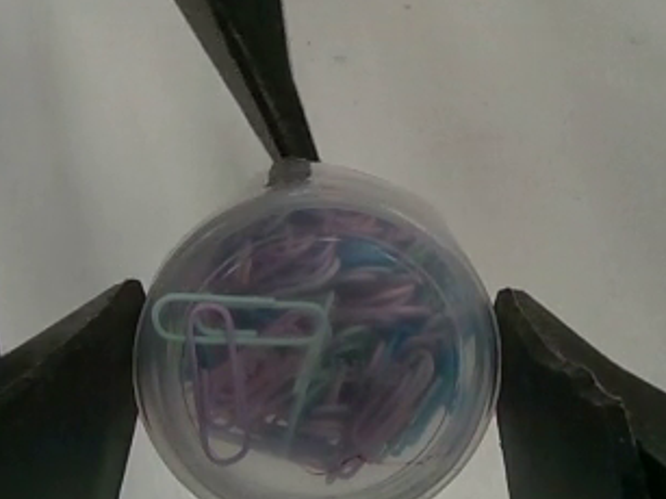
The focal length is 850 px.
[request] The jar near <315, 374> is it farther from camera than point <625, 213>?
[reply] no
